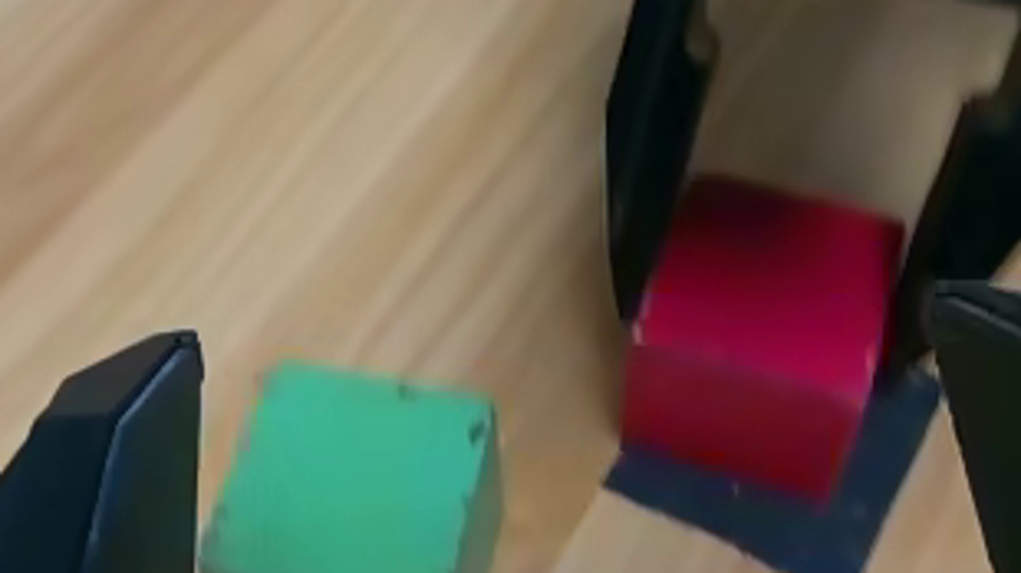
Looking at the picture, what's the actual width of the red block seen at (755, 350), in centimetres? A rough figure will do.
4 centimetres.
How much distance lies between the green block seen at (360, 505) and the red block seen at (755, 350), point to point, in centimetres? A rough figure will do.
7 centimetres.
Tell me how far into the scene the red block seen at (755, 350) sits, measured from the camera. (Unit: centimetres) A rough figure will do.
22 centimetres.
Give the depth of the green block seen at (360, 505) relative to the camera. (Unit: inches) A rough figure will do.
8 inches.
